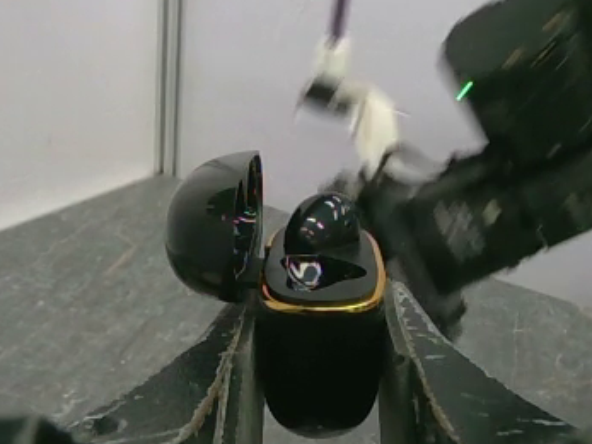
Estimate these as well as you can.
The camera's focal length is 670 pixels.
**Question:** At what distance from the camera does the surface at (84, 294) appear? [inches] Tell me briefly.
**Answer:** Depth: 27.5 inches.

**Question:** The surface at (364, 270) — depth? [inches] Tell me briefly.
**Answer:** Looks like 5.0 inches.

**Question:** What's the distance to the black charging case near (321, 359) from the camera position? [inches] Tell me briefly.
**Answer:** I'd say 4.7 inches.

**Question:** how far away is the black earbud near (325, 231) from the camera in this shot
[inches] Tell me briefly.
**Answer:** Maybe 5.2 inches.

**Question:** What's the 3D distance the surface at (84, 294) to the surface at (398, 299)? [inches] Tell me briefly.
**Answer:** Roughly 24.2 inches.

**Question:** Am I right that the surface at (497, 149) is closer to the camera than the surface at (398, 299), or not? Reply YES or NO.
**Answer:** NO

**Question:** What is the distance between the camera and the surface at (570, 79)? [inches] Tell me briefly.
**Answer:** The depth is 10.4 inches.

